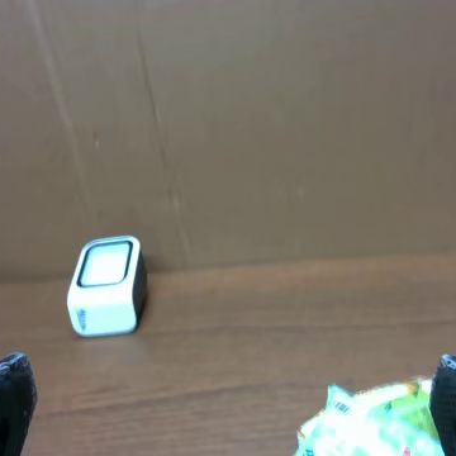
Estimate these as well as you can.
### Quick one: lateral offset from the jaws to the green packet near (370, 423) in meters?
0.101 meters to the right.

### Estimate how far from the lens the green packet near (370, 423) is. Answer in meters.
About 0.297 meters.

### tell me up or down in the wrist image to point at the green packet near (370, 423)
Down.

